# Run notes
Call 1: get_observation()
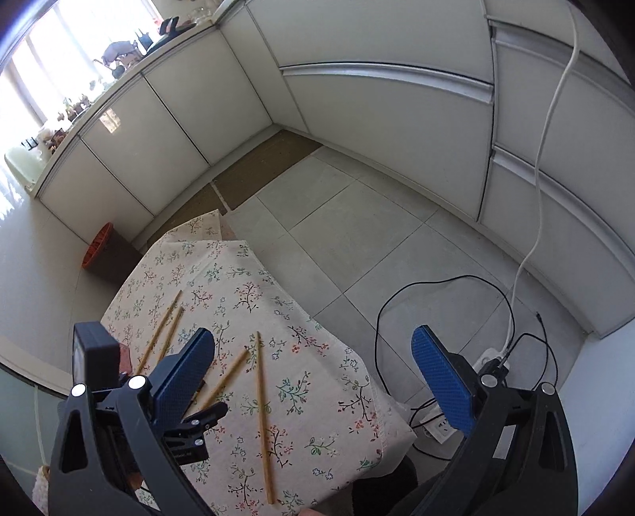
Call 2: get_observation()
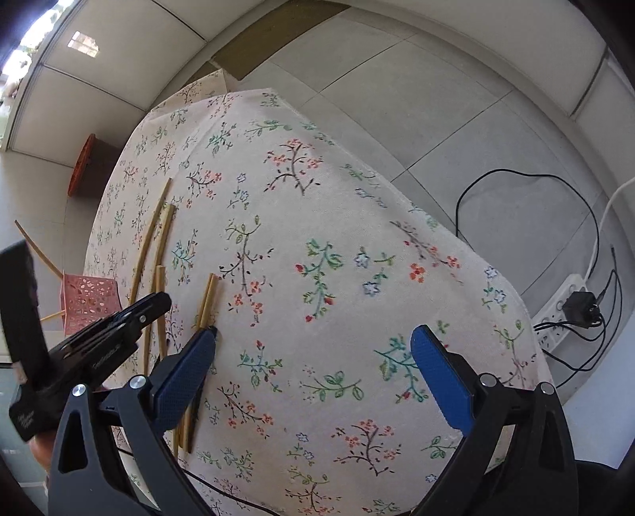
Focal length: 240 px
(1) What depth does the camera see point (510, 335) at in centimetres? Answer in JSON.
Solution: {"answer_cm": 12}
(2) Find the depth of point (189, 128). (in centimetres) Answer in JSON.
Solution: {"answer_cm": 25}
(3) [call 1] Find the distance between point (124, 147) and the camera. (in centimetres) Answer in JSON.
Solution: {"answer_cm": 78}
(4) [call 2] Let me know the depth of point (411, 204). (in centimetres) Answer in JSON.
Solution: {"answer_cm": 18}
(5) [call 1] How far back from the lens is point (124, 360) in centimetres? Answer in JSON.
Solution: {"answer_cm": 37}
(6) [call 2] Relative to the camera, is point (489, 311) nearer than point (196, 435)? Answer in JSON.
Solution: {"answer": true}
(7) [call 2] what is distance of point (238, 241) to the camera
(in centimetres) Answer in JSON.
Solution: {"answer_cm": 19}
